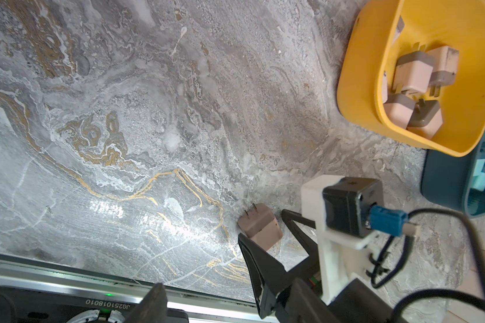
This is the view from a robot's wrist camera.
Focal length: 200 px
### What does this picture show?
A black gripper is reaching around a small brownish-pink block-like object on a grey marbled surface, with a yellow container of similar objects nearby.

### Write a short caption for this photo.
A robotic gripper closes in on a small brownish-pink object on a marbled surface.

### how far is the point near column 45, row 304 in front of gripper along the direction its pointing
0.056 metres

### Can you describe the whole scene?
A grey marbled surface with gold veins fills most of the view, and a black gripper with a white mount and cables comes in from the lower right, its jaws around a small brownish-pink object. A yellow container at the upper right holds several similar objects, with part of a dark teal container beside it. Along the bottom left are a shiny metallic edge and some dark equipment with a small green light.

### The gripper needs to line up with the point near column 45, row 304; what side-to-side move does that take?
0.179 metres to the left

